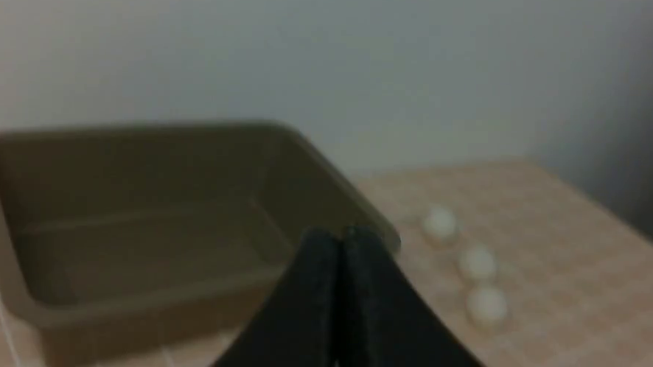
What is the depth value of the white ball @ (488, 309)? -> 60.8 cm
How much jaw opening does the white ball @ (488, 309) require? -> 3.7 cm
